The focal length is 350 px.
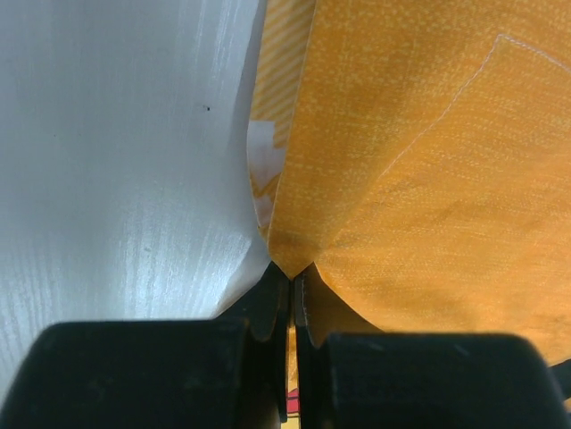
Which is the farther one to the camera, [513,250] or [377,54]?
[513,250]

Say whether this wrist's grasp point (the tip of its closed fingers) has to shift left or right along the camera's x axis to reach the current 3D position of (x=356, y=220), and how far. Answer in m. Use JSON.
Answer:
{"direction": "right", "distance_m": 0.025}

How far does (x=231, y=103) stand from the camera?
10.0 centimetres

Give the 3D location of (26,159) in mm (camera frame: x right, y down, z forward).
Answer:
(-74, -16, 97)

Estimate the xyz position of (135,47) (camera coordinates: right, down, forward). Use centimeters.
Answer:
(-3.9, -4.2, 8.6)

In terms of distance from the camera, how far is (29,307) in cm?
13.0

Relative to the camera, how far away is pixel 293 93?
0.098m

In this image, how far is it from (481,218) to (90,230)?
15.8 cm

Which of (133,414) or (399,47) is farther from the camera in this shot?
(399,47)

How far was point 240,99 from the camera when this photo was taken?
0.100m

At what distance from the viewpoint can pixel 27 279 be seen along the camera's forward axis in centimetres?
12.2

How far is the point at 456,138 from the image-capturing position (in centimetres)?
12.4

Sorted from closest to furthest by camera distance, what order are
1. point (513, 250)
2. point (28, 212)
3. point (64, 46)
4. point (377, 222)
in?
point (64, 46) → point (28, 212) → point (377, 222) → point (513, 250)

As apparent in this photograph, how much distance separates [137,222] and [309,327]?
7.5 centimetres

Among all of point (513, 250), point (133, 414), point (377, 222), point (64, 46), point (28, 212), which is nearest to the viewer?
point (133, 414)

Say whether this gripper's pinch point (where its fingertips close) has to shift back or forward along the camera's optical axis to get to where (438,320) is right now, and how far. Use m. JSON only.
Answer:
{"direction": "forward", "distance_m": 0.060}

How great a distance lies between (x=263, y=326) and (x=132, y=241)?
0.072 meters

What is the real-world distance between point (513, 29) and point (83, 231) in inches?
5.87

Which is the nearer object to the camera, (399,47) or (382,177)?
(399,47)

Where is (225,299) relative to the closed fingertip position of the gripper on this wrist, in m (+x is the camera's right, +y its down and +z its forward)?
(-0.030, 0.018, 0.005)

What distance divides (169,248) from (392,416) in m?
0.113

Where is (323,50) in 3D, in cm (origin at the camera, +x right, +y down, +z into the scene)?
(0.9, -4.3, 9.2)

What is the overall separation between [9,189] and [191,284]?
69 mm

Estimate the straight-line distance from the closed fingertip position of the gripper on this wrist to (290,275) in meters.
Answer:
0.036

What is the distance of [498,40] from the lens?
4.08 inches

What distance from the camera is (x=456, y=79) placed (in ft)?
0.355

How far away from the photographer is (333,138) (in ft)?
0.352
